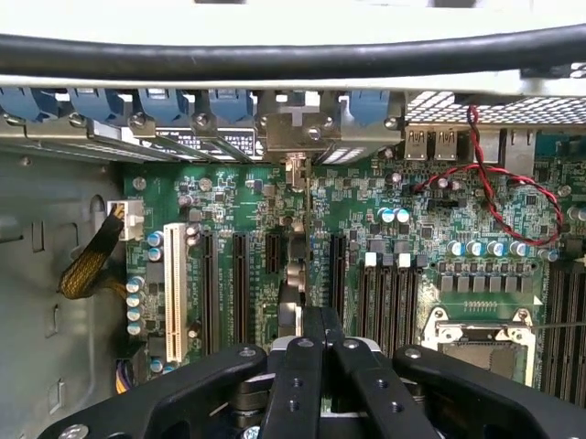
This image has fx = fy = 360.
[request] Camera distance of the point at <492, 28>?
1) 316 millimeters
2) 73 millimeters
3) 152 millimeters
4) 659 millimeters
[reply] 2)
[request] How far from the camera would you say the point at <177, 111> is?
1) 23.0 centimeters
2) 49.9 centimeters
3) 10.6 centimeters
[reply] 3)
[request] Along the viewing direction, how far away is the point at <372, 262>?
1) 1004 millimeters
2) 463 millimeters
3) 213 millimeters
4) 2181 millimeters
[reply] 3)
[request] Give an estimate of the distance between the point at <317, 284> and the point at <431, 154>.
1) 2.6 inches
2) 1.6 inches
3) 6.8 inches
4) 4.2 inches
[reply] 4)
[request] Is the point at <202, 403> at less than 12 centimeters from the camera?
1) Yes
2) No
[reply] 1)
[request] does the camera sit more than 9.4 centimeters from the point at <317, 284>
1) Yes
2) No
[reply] 1)
